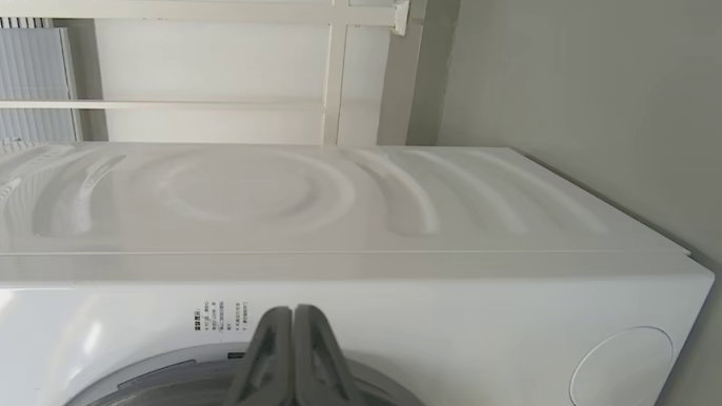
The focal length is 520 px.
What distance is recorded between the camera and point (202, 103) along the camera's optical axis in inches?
41.91

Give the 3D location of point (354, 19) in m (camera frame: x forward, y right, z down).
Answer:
(1.081, -0.019, -0.370)

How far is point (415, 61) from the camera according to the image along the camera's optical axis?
1060 millimetres

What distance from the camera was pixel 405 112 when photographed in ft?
3.553

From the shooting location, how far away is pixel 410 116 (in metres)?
1.092

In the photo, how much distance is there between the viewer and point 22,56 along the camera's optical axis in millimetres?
923

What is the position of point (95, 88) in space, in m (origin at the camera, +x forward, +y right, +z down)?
(0.991, -0.538, -0.234)

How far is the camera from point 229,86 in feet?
3.542

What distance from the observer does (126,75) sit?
1.010m

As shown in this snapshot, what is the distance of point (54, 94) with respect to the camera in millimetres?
959

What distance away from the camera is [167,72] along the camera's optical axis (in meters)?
1.031

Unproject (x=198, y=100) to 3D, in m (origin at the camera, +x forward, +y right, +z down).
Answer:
(1.067, -0.344, -0.218)
